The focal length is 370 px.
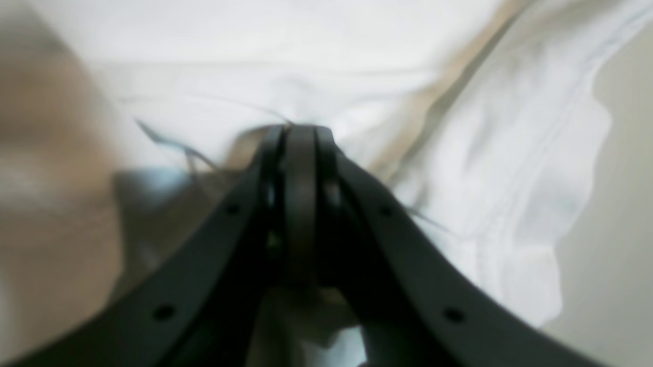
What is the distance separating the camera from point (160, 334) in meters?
0.05

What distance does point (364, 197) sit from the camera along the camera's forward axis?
3.48 inches

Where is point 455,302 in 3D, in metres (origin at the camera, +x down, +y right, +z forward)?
(0.019, 0.021, 0.061)

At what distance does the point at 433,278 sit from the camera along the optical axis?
0.07m

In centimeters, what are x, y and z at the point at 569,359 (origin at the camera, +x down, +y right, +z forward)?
(2.4, 3.3, 5.2)

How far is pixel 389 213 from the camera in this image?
0.09 meters

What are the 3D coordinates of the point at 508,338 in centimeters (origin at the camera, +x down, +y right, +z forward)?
(2.2, 2.6, 5.5)

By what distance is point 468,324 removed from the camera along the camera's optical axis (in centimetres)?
5.7

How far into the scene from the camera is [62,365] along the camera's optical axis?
0.152 feet

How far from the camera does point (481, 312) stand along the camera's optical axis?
5.9cm

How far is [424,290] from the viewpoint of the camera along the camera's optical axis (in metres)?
0.06

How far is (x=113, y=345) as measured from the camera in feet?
0.16
